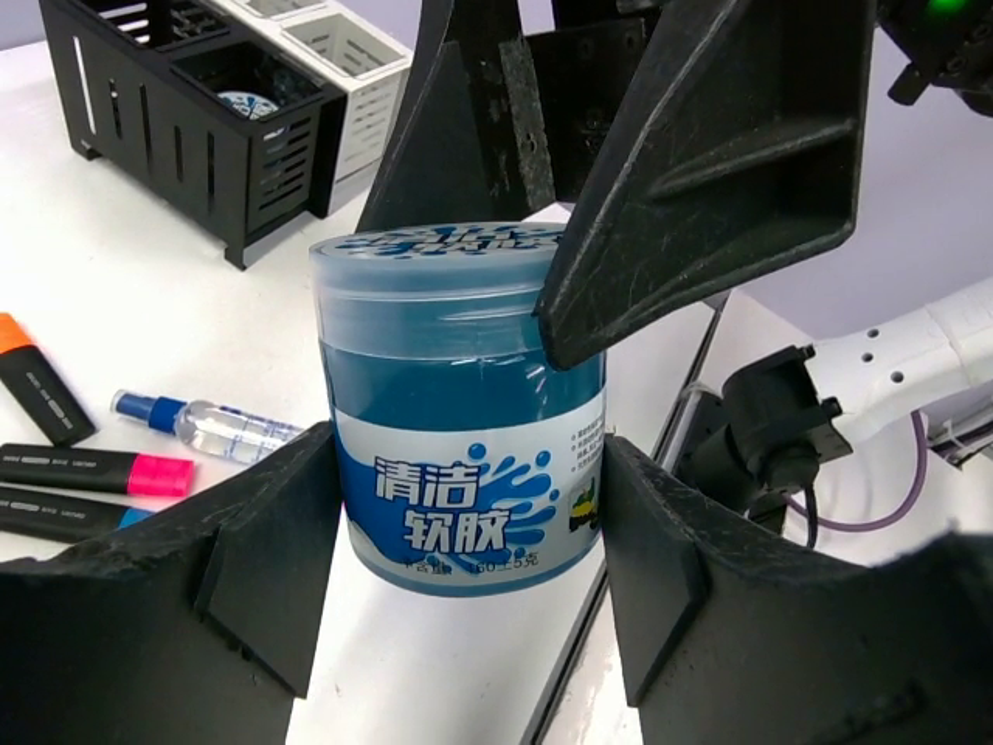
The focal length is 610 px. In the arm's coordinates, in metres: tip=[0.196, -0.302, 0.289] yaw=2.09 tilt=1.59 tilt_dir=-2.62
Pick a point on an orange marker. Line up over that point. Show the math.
Orange marker: pixel (28, 376)
Spot straight below the gripper: (471, 446)
Offset right in the picture ≈ -0.216 m
Offset up in the picture ≈ 0.158 m
Picture right, in the arm's axes = (cos(yaw), sin(yaw)) = (cos(2.09), sin(2.09)) = (-0.496, 0.868)
Picture up, in the arm's axes = (-sin(yaw), cos(yaw)) = (-0.868, -0.496)
Move = offset right × picture right + offset up × picture up = -0.216 × (-0.496, 0.868) + 0.158 × (-0.868, -0.496) = (-0.030, -0.266) m
Goal = tip + move = (0.196, -0.302) + (-0.030, -0.266) = (0.166, -0.568) m
Distance to move = √((-0.030)² + (-0.266)²) = 0.268 m
Lined up already (within 0.02 m)? 0.268 ≥ 0.02, so no
